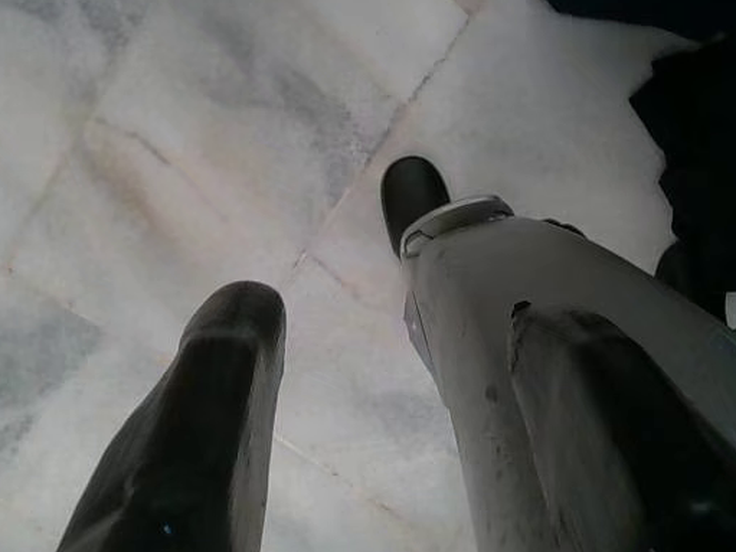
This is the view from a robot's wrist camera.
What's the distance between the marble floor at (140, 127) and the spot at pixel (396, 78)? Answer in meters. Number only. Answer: 0.275
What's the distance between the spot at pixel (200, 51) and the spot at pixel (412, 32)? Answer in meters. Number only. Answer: 0.220
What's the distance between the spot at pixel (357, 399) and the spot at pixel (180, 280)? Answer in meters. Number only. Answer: 0.238
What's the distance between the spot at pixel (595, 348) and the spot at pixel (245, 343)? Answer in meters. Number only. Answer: 0.047
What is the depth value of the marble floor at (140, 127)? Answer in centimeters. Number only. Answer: 60.4
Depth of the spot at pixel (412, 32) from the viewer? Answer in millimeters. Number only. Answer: 588
